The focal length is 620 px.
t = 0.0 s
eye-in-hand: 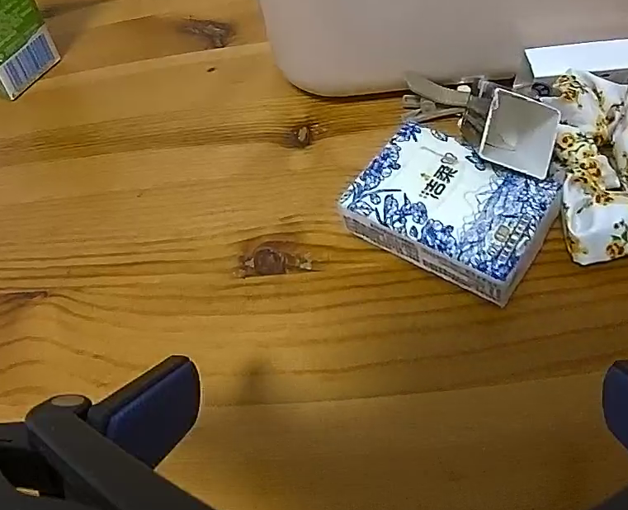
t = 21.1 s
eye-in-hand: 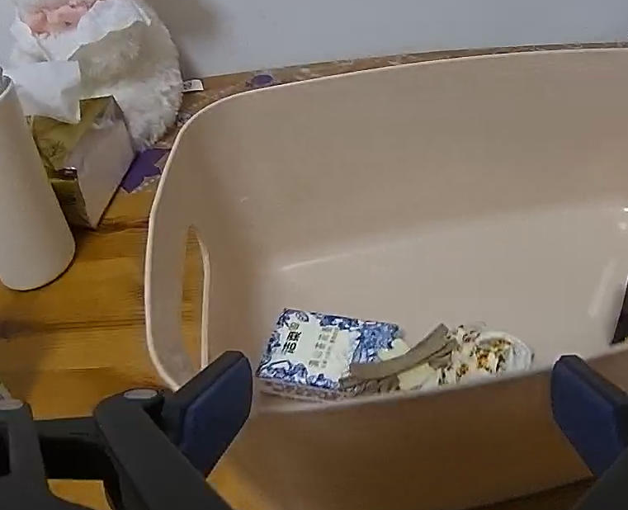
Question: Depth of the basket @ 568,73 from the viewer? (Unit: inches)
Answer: around 12.9 in

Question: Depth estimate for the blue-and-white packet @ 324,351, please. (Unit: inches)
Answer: around 12.0 in

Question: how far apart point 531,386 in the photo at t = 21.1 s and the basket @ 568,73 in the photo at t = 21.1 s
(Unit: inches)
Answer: around 9.1 in

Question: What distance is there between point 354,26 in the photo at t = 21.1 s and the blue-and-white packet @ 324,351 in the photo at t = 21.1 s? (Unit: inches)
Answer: around 16.1 in

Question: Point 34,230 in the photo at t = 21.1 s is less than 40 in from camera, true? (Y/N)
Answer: Y

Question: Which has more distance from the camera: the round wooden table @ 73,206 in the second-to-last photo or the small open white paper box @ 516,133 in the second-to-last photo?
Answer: the round wooden table

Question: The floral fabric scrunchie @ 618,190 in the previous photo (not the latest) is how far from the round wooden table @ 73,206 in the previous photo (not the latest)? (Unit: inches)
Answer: around 8.8 in

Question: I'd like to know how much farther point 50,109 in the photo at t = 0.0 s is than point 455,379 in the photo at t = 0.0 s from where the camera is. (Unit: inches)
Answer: around 4.8 in

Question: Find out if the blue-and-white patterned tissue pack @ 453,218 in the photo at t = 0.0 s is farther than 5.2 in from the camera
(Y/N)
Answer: Y

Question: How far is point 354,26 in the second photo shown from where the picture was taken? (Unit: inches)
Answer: around 23.6 in

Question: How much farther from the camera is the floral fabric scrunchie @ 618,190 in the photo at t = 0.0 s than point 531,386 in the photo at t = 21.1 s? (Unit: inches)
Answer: 1.2 in

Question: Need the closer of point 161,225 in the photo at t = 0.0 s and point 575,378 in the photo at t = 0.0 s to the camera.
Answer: point 575,378 in the photo at t = 0.0 s

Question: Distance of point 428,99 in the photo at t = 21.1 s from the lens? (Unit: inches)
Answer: around 13.1 in

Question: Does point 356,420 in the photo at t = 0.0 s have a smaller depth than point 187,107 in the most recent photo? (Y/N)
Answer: Y

